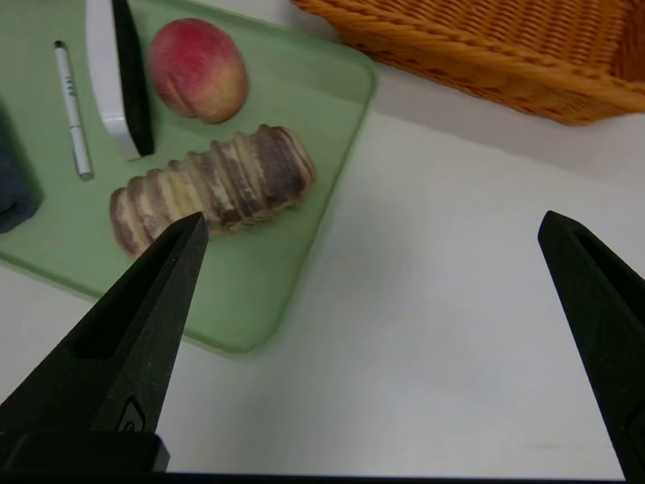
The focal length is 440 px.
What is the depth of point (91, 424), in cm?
6.0
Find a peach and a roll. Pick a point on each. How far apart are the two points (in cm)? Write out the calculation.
Peach: pixel (196, 67), depth ≈ 30.4 cm
Roll: pixel (216, 181), depth ≈ 30.5 cm
Difference across the image ≈ 8.1 cm
Depth difference = 30.5 - 30.4 = 0.1 cm
Total distance = sqrt(difference across the image^2 + depth difference^2) = sqrt(8.1^2 + 0.1^2) = 8.1 cm
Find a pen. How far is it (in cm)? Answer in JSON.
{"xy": [72, 108], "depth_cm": 36.5}
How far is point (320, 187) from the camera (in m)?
0.35
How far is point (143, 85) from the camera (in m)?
0.35
